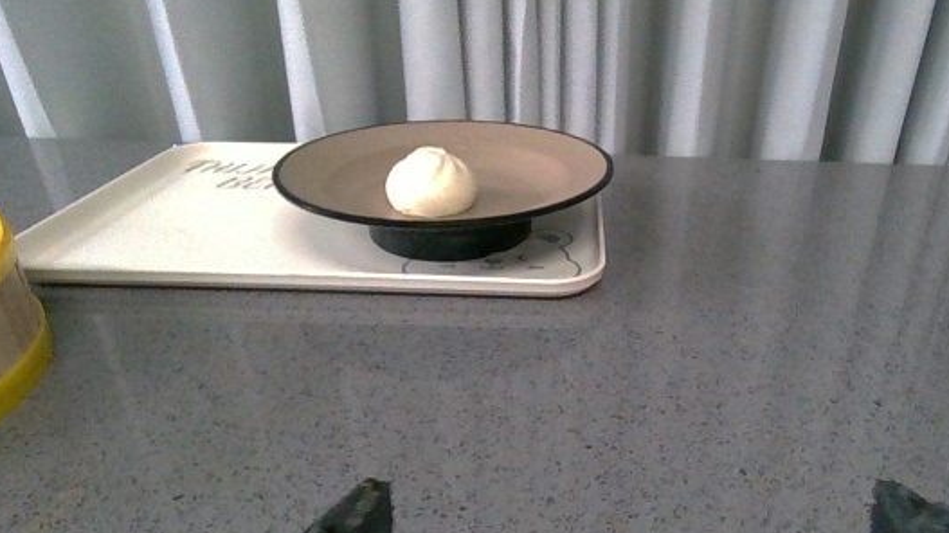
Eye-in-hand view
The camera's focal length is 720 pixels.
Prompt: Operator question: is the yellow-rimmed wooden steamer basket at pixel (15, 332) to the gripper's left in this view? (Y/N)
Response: Y.

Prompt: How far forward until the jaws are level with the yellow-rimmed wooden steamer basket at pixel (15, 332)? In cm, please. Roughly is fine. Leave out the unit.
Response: 21

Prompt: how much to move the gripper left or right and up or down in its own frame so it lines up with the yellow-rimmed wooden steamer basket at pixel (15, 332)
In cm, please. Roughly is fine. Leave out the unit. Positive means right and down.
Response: -26, 9

